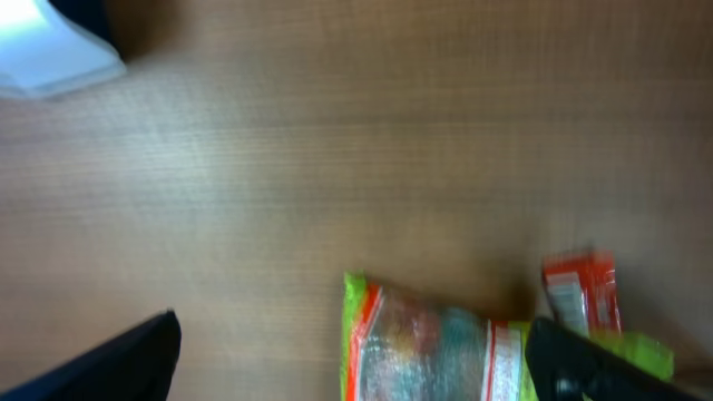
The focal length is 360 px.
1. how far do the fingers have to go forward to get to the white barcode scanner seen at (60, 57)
About 0.137 m along the axis.
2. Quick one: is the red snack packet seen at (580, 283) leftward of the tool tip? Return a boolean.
False
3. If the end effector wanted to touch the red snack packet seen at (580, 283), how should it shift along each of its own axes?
Shift 0.131 m right, 0.059 m down and 0.097 m forward.
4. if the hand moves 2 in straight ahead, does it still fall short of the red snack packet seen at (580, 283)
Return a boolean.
True
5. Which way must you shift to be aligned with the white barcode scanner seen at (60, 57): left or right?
Left, that's it.
